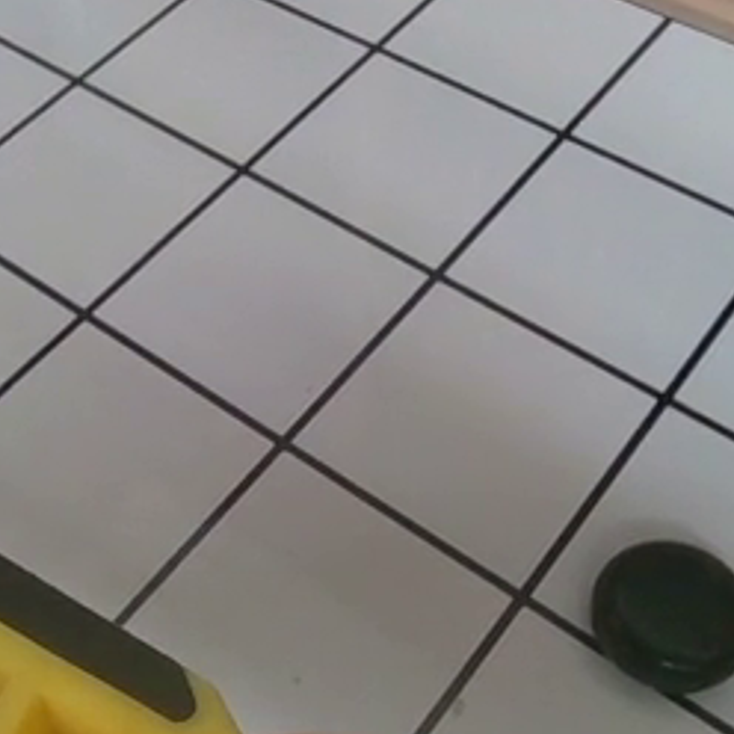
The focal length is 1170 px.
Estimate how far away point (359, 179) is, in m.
0.501
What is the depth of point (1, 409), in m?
0.442
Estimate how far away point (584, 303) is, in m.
0.456
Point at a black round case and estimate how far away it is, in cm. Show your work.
Position in the image: (673, 614)
Opposite edges: (632, 676), (712, 555)
Apparent span = √((712 − 632)² + (676 − 555)²) = 145 px
Physical span ≈ 4.7 cm
Distance from the camera = focal length × physical span ÷ apparent span = 1170 × 4.7 ÷ 145 = 37.9 cm
